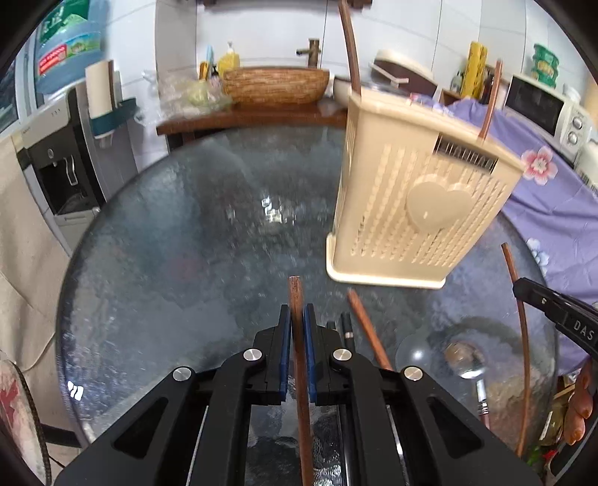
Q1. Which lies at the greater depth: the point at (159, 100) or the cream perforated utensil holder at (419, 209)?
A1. point at (159, 100)

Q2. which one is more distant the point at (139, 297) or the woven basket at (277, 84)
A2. woven basket at (277, 84)

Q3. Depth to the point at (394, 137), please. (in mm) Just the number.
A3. 110

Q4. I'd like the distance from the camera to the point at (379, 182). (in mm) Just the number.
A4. 134

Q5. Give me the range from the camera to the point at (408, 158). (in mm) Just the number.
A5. 119

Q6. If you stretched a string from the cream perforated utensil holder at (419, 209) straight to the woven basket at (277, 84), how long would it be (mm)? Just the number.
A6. 649

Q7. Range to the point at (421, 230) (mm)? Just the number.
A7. 159

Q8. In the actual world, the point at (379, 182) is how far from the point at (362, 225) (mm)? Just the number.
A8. 42

